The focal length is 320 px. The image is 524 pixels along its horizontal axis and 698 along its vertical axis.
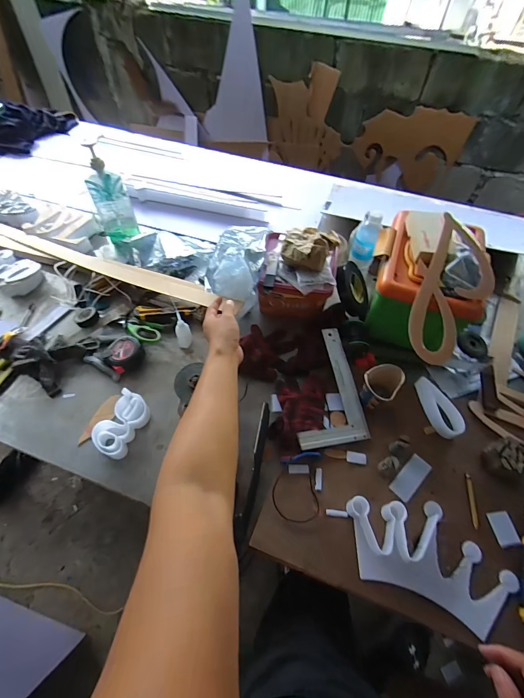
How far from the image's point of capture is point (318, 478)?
0.61m

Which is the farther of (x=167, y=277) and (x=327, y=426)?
(x=167, y=277)

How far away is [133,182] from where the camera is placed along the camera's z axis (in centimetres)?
107.2

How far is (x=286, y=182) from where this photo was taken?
1.22m

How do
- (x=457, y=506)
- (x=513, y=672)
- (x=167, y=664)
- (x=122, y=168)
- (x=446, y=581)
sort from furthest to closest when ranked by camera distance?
(x=122, y=168)
(x=457, y=506)
(x=446, y=581)
(x=513, y=672)
(x=167, y=664)

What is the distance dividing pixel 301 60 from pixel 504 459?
5.751 feet

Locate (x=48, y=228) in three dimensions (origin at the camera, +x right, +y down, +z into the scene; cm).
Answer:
(-62.4, -35.4, 94.7)

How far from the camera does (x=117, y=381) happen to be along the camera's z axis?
737 millimetres

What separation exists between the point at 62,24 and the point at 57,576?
8.358ft

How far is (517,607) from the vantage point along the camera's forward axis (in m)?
0.52

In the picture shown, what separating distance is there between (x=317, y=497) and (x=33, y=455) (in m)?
0.57

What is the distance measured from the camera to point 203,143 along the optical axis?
71.87 inches

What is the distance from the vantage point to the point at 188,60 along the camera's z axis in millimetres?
1611

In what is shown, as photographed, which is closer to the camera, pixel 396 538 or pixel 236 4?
pixel 396 538

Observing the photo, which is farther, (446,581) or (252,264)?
(252,264)

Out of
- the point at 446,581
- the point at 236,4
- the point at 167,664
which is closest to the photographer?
the point at 167,664

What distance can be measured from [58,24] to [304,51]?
1.31 metres

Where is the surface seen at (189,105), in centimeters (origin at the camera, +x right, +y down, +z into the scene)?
(-38.8, -131.0, 174.1)

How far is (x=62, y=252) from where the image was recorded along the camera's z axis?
90.7cm

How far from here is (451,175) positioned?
161.2cm

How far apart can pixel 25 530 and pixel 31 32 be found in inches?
96.29

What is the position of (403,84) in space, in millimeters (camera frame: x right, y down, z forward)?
(608, -1140, 1392)

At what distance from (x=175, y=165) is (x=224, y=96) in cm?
76.3
